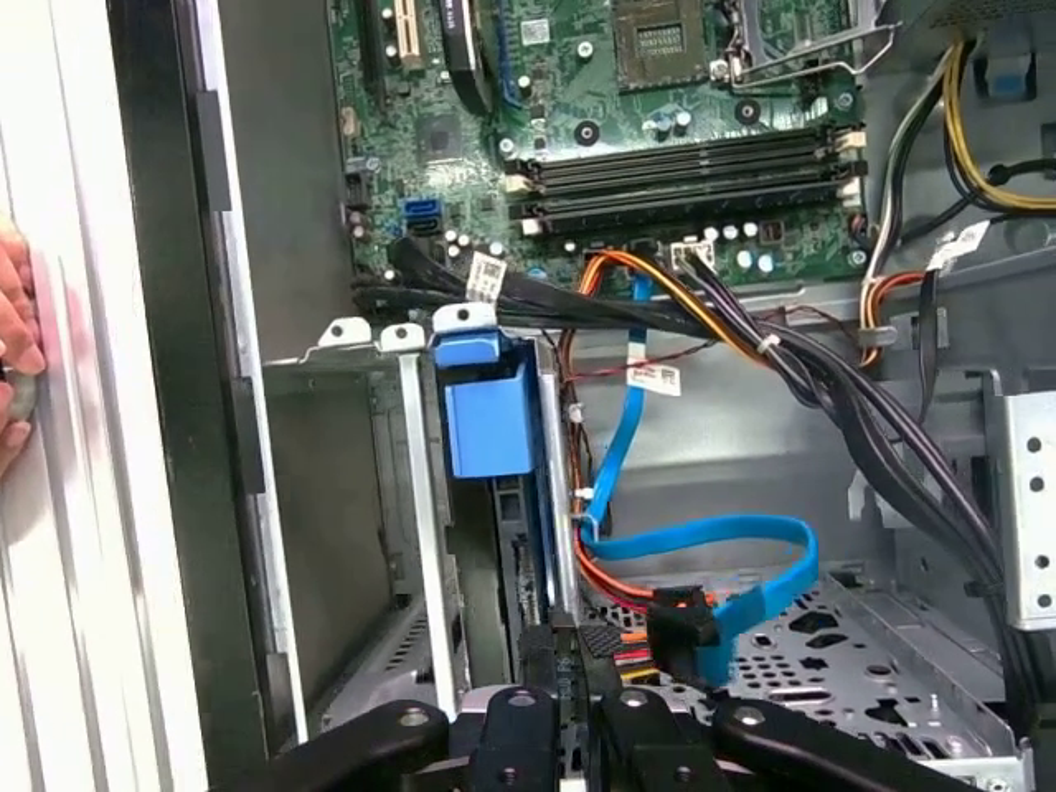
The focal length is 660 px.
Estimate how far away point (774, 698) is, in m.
0.225
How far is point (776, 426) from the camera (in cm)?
32.9
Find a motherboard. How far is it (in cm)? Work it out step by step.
Pixel: (537, 132)
Endpoints: (342, 143), (863, 143)
Size in the image = 863 - 342 = 521 px
Actual size ≈ 24.2 cm
Distance = focal length · actual size / size in the image = 660 · 24.2 / 521 = 30.7 cm
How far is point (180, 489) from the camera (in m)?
0.173
